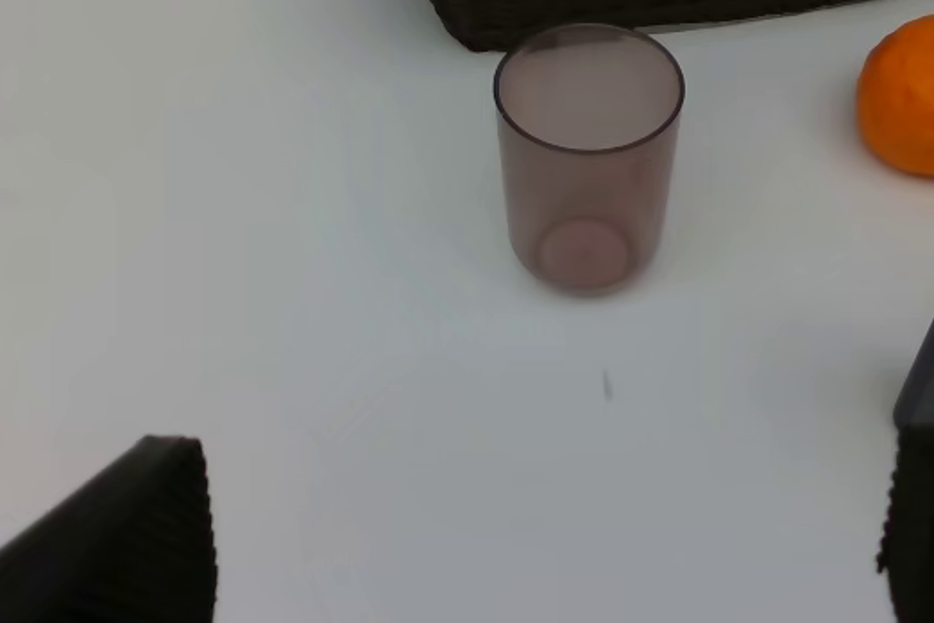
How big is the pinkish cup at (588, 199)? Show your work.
Real span ≈ 11.2 cm
Edges: (588, 24), (588, 296)
Span in the image = 296 − 24 = 272 px
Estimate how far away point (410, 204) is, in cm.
49.3
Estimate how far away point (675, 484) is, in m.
0.402
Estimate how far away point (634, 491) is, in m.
0.401
